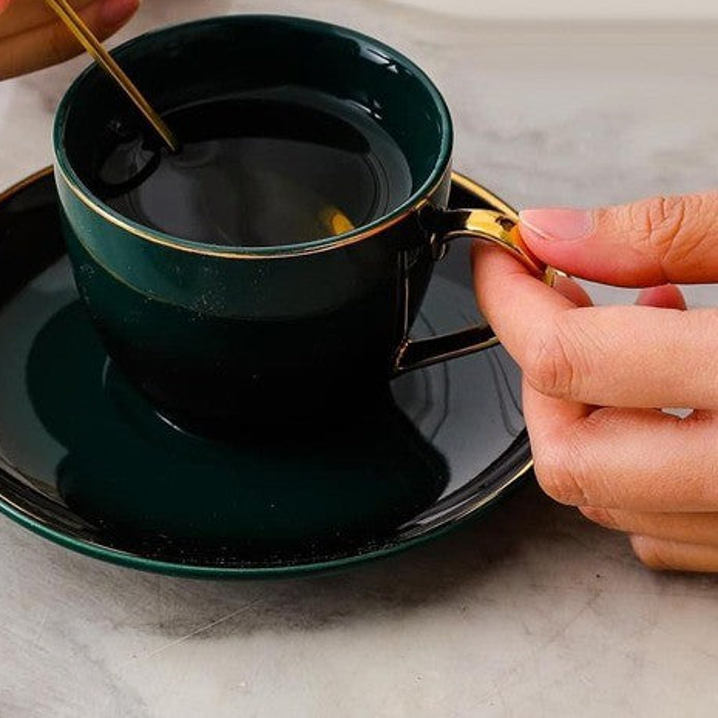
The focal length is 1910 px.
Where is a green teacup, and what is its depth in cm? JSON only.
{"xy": [281, 289], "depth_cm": 40.5}
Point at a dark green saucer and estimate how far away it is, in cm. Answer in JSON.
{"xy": [170, 476], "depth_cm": 43.3}
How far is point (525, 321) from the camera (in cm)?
41.4
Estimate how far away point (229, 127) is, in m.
0.474
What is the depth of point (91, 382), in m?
0.460
